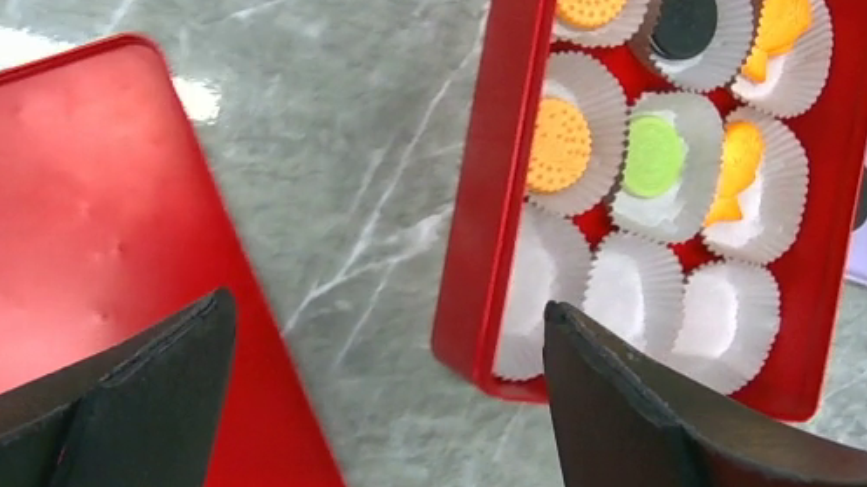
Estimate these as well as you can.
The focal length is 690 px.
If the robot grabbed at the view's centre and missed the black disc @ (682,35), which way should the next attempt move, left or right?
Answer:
Right.
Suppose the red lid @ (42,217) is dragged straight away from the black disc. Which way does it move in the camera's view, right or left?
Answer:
Left.
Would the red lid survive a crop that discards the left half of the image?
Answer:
No.
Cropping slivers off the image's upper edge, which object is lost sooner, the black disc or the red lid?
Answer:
The black disc.
